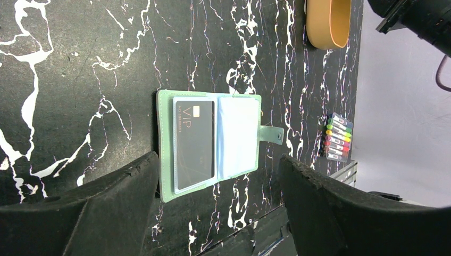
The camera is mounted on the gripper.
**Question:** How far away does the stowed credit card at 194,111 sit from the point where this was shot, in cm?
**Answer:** It's roughly 23.0 centimetres from the lens.

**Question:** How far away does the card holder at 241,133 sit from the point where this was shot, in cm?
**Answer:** It's roughly 28.8 centimetres from the lens.

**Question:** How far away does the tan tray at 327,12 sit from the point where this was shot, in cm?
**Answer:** It's roughly 35.8 centimetres from the lens.

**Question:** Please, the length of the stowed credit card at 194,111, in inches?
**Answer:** Approximately 3.4 inches.

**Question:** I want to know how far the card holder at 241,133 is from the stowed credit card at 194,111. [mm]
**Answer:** About 80 millimetres.

